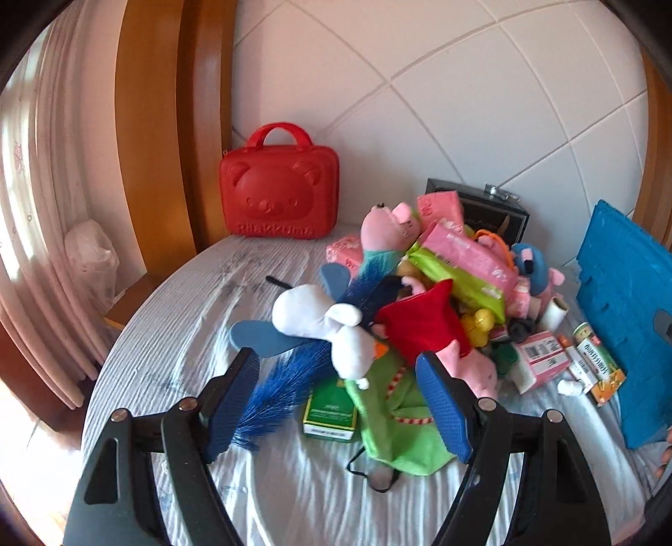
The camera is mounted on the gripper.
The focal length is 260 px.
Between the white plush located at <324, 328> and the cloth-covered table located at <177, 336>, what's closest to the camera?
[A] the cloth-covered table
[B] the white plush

[B] the white plush

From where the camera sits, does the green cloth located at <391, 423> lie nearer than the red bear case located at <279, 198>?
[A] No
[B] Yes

[B] Yes

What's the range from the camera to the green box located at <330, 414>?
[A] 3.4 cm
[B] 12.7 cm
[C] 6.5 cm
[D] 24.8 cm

[D] 24.8 cm

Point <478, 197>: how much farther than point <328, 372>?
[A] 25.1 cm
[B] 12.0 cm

[A] 25.1 cm

